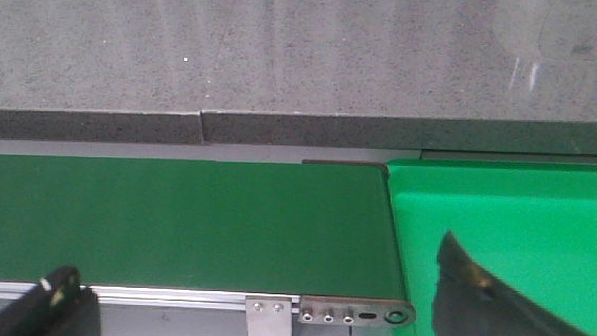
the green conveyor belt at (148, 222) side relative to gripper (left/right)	left
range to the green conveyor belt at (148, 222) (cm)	44
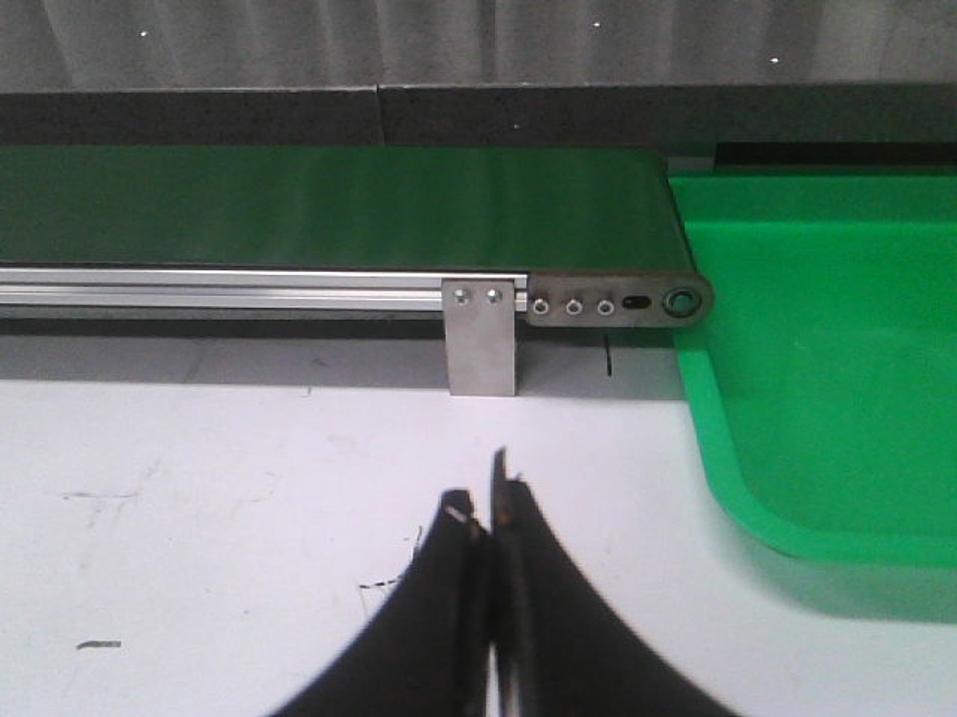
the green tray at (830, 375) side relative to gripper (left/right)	right
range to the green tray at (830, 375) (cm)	37
